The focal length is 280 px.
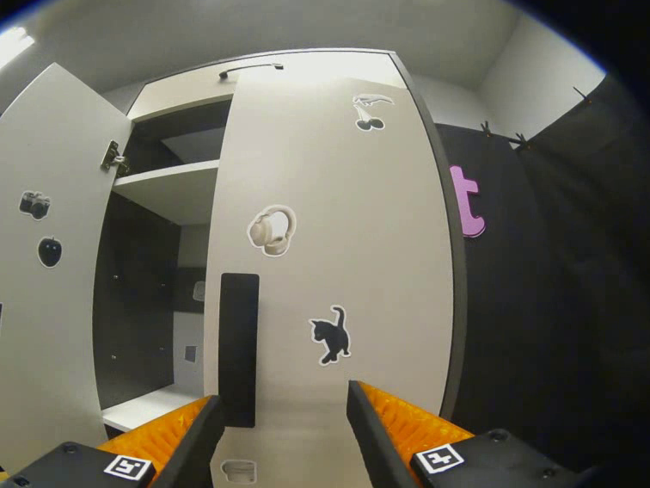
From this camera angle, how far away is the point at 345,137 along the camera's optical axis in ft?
1.020

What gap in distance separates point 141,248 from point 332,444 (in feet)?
1.683

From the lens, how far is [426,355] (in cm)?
23.7

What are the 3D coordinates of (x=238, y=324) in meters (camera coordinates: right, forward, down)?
(-0.066, 0.198, 0.070)

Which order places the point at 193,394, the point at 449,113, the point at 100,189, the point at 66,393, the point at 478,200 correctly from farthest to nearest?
the point at 449,113 → the point at 478,200 → the point at 193,394 → the point at 100,189 → the point at 66,393

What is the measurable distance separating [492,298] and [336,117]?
0.742m

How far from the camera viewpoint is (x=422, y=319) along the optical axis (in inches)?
9.74

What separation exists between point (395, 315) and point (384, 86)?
36.2 cm

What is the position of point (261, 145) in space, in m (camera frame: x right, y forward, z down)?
(-0.070, 0.306, -0.135)

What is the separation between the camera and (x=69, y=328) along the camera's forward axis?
251mm

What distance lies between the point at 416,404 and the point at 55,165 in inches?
21.79

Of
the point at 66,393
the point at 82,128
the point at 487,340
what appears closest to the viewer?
the point at 66,393

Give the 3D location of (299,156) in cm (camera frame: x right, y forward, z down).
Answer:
(-2.6, 30.1, -11.4)

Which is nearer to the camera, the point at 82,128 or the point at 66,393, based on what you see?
the point at 66,393

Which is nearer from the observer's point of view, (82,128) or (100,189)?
(82,128)

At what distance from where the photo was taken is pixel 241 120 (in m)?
0.321

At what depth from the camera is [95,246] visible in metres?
0.327

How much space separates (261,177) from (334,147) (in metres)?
0.093

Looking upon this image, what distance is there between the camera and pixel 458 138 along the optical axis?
0.944 metres

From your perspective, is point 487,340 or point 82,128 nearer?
point 82,128

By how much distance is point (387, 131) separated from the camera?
316 mm

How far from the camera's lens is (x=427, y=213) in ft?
0.926

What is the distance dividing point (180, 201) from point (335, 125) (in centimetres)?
33.2
